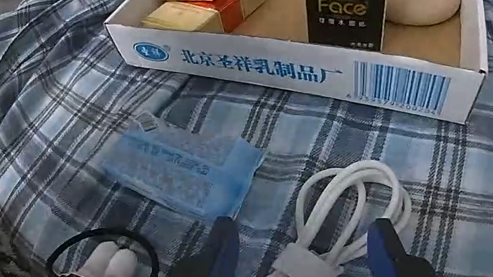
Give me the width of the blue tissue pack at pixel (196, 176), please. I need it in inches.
1.4 inches

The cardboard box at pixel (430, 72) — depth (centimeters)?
16.1 centimeters

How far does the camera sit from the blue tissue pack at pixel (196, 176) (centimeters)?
15.0 centimeters

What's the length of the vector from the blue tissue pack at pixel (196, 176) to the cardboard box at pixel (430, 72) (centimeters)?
11.9 centimeters

